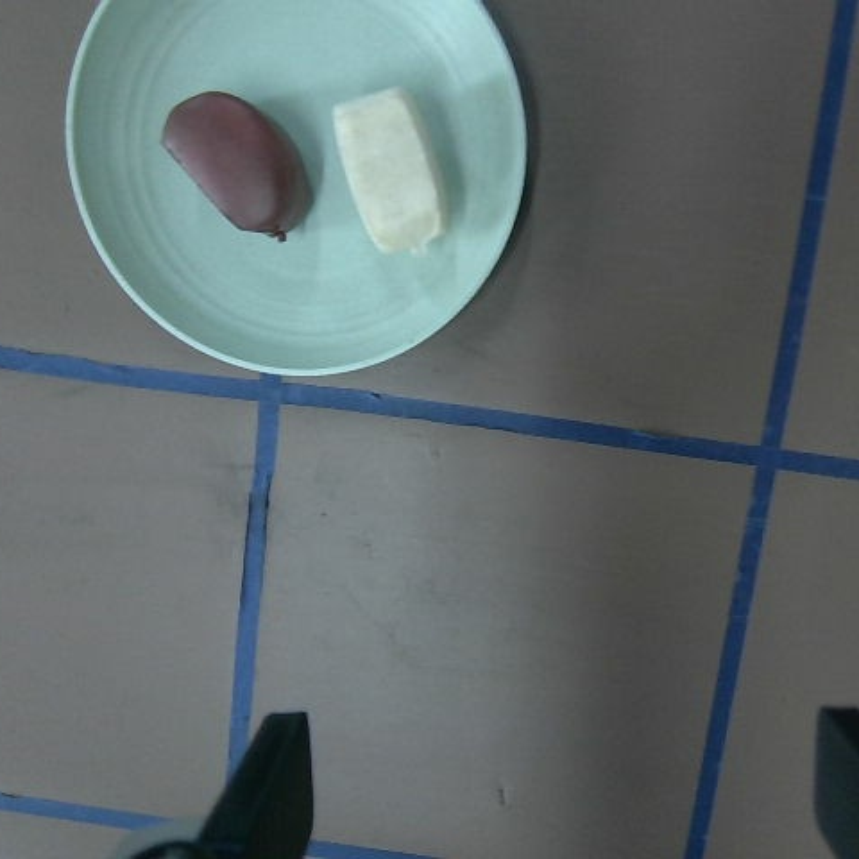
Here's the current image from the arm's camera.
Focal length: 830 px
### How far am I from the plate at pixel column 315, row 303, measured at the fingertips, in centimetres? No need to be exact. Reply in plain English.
The gap between the jaw tips and the plate at pixel column 315, row 303 is about 27 cm.

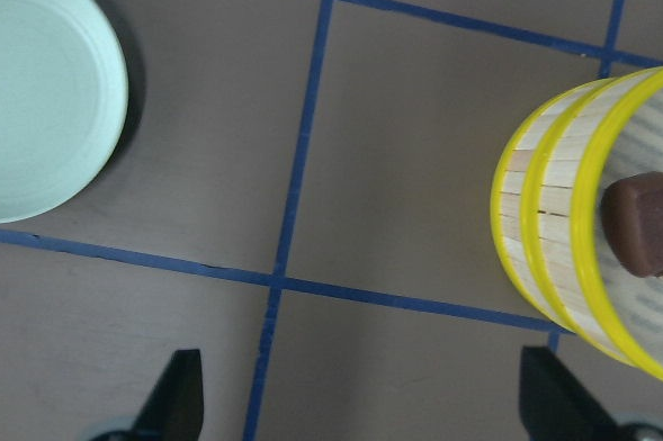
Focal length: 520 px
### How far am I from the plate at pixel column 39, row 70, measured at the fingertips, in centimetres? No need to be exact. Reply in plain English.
The gap between the jaw tips and the plate at pixel column 39, row 70 is about 36 cm.

